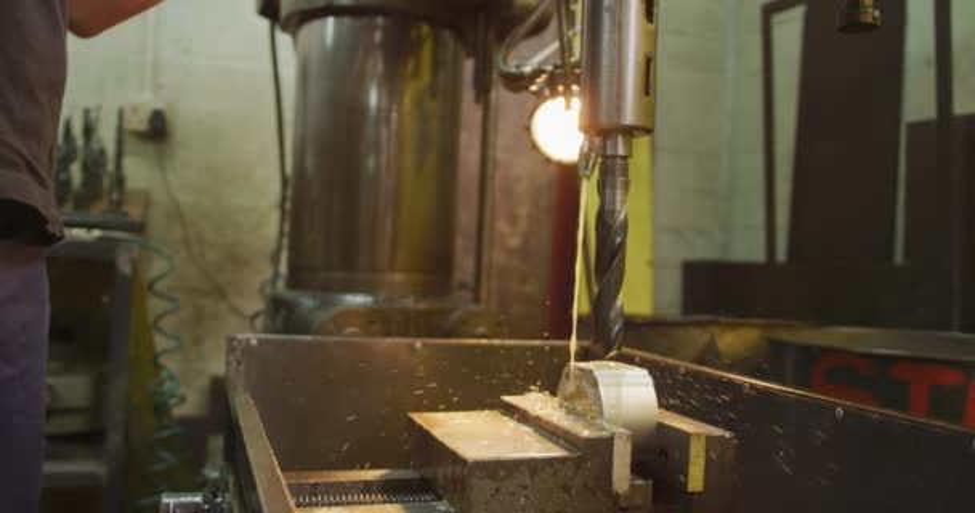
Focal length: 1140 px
Q1. Find the depth of the metal rod at (486,185). I need it in centimetres. Round it. Tell me briefly.
A1. That's 195 cm.

Q2. Do you know how wide the drill bit at (611,254) is in centimetres? Round it. Tell me briefly.
A2. It measures about 3 cm.

Q3. Please tell me the depth of the drill bit at (611,254) as seen from the camera. I need it in centimetres. Round it. Tell me briefly.
A3. 108 cm, roughly.

Q4. Is the metal rod at (486,185) more than 3.7 cm in width?
A4. No

Q5. Please determine how far apart the metal rod at (486,185) and the drill bit at (611,254) are. I need it in centimetres. Round it. Tell me briefly.
A5. Approximately 89 cm.

